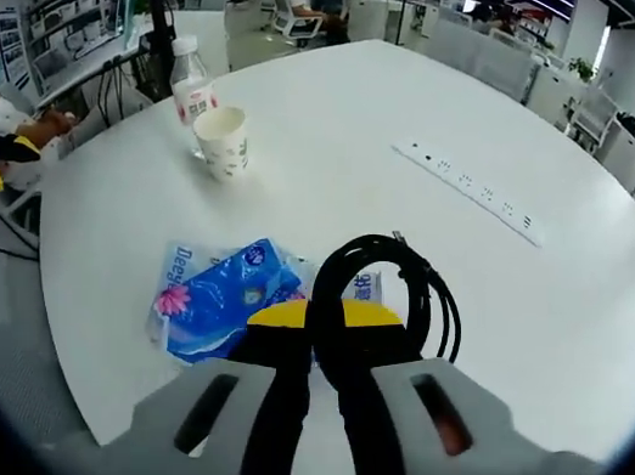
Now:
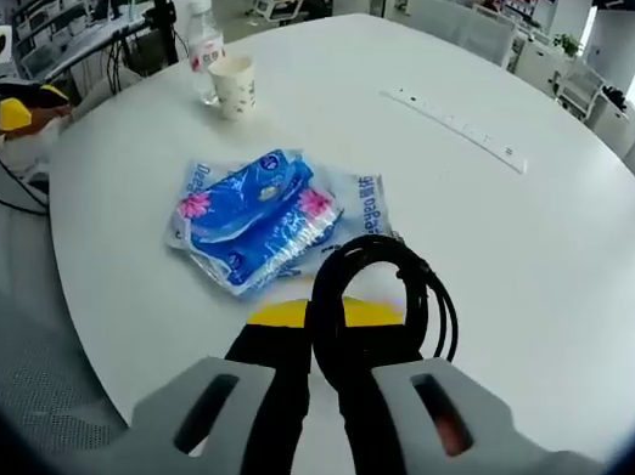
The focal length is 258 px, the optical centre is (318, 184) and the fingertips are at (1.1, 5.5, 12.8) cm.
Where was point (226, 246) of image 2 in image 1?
[206, 355]
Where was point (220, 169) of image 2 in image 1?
[203, 254]
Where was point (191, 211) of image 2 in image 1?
[170, 308]
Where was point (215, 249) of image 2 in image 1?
[195, 358]
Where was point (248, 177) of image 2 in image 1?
[231, 274]
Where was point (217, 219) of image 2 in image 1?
[197, 321]
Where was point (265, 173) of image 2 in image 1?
[250, 269]
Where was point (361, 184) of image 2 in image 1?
[358, 283]
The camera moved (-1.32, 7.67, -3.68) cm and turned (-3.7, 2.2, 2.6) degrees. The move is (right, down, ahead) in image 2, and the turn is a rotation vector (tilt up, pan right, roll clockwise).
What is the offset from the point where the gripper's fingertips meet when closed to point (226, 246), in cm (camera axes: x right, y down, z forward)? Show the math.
Same point in image 1: (206, 355)
Lens distortion: too large to triangulate
Estimated depth ~ 19.3 cm
Right of the camera ~ -7.3 cm
Down from the camera ~ 4.9 cm
Offset = (right, down, depth) - fingertips = (-7.3, 4.9, 19.3) - (1.1, 5.5, 12.8) = (-8.4, -0.6, 6.5) cm
Between the fingers? no
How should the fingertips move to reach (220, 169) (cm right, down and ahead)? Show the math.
Same point in image 1: (203, 254)
Lens distortion: too large to triangulate
Estimated depth ~ 26.9 cm
Right of the camera ~ -10.7 cm
Down from the camera ~ -1.7 cm
Offset = (right, down, depth) - fingertips = (-10.7, -1.7, 26.9) - (1.1, 5.5, 12.8) = (-11.8, -7.2, 14.1) cm
Between the fingers? no
